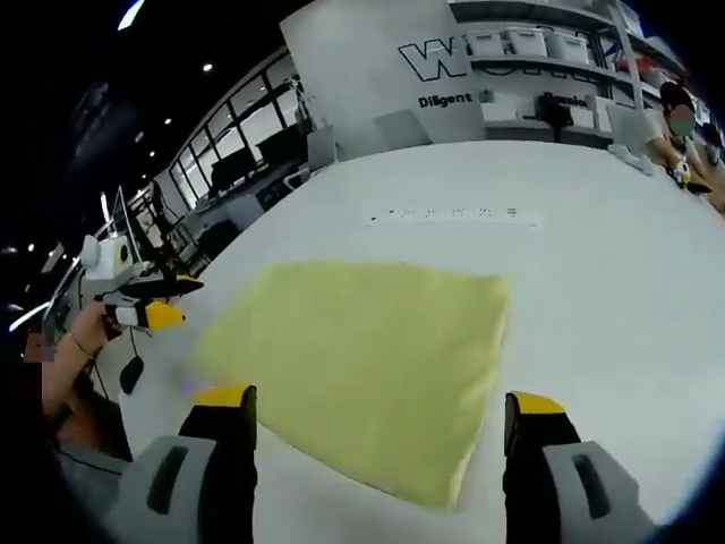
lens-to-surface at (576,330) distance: 180 mm
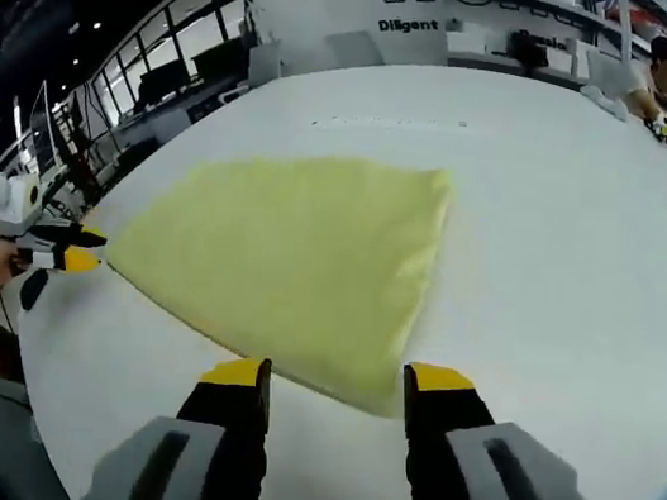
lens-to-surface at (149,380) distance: 157 mm
